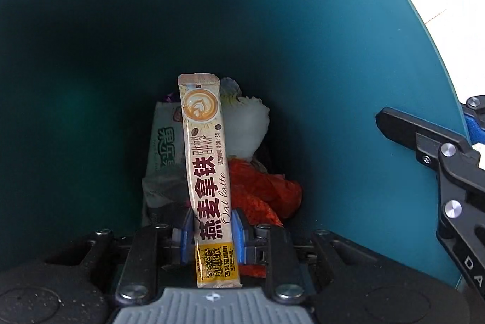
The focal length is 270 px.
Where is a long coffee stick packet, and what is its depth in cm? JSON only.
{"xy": [206, 162], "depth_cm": 15.1}
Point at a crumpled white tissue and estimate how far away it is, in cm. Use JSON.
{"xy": [245, 127], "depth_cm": 30.7}
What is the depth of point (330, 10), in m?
0.154
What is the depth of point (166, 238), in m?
0.104
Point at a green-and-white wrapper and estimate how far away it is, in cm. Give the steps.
Position in the image: (165, 148)
Edge pixels: (164, 167), (172, 102)
Size in pixels = sqrt((172 - 164)^2 + (167 - 102)^2) = 65 px
Real size ≈ 8.0 cm
Depth = focal length * real size / size in pixels = 270 * 8.0 / 65 = 33.2 cm
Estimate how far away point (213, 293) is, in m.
0.062
